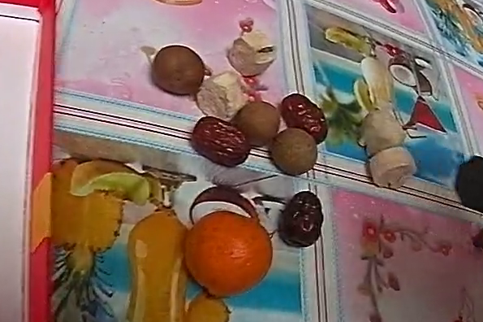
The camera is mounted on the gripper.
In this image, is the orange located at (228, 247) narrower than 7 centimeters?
Yep
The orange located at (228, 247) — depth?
18.5 centimeters
